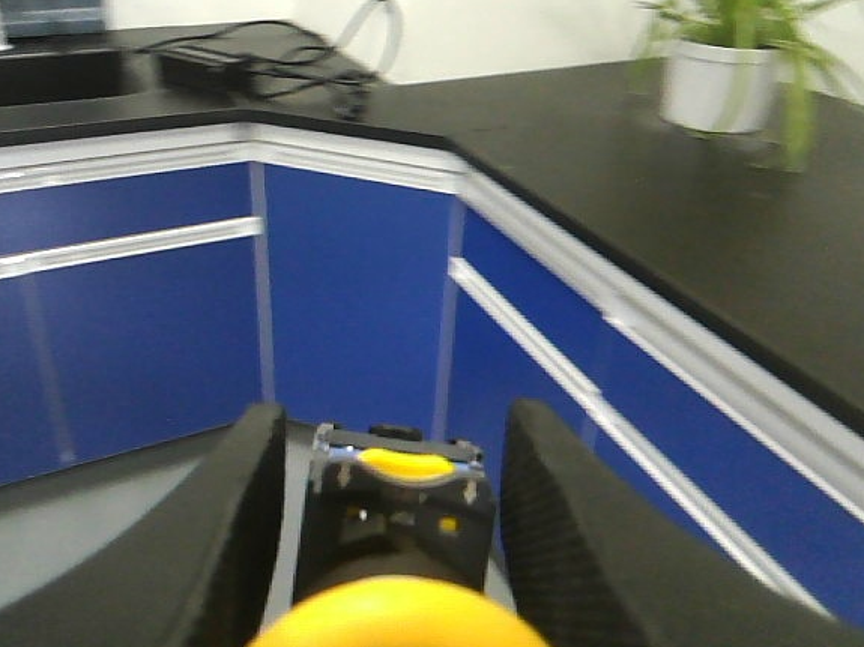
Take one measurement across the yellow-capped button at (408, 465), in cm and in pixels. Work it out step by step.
Real size ≈ 1.2 cm
Opposite edges: (359, 460), (453, 471)
Size in the image = sqrt((453 - 359)^2 + (471 - 460)^2) = 95 px
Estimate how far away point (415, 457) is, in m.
0.102
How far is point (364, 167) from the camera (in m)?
1.232
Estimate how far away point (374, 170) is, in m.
1.228
